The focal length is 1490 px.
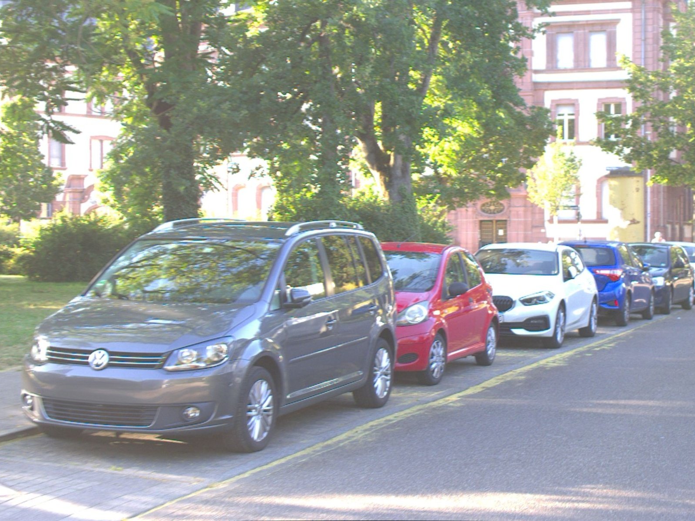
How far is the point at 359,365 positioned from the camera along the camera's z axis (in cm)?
1223

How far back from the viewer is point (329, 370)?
459 inches

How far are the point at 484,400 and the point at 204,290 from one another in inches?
130

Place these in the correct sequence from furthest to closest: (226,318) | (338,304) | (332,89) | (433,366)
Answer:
(332,89) > (433,366) > (338,304) > (226,318)

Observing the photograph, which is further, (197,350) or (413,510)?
(197,350)

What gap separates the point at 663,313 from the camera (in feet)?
93.4

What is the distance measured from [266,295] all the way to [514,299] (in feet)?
25.6

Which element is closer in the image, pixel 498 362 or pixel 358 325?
pixel 358 325

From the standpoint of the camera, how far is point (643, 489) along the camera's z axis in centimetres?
902

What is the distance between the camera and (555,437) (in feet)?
38.1

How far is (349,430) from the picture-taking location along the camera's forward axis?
39.1ft

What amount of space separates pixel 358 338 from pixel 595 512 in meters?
4.16

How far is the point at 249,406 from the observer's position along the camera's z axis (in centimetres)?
1043

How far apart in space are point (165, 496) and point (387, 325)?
3.99 meters

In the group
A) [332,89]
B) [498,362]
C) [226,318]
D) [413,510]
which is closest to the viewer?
[413,510]

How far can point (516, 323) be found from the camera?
2020cm

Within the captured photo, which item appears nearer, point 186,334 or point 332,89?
point 186,334

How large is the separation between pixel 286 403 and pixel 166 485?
1.63 metres

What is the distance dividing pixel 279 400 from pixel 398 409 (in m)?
2.69

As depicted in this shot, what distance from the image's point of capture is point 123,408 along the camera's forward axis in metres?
10.1

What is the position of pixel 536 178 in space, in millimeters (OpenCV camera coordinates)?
(8543, -3706, 67252)

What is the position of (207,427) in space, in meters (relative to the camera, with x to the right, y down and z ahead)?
(-0.96, 1.14, 10.22)

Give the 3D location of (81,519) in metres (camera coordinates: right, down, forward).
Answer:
(-1.53, 1.47, 8.54)
